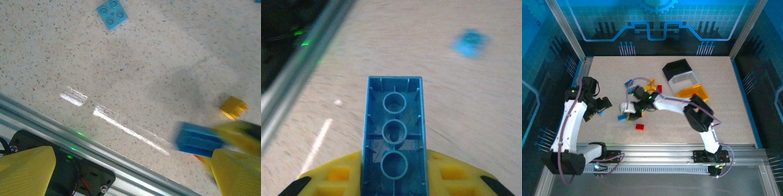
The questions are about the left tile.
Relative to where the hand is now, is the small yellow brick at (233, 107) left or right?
right
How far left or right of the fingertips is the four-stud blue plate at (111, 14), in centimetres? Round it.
left: 3cm
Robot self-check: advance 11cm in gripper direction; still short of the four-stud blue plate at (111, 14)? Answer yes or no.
yes
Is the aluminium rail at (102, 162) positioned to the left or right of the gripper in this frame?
left
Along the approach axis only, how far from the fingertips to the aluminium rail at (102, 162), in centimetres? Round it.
approximately 15cm
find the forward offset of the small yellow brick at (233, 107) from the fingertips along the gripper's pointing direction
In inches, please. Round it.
approximately 7in
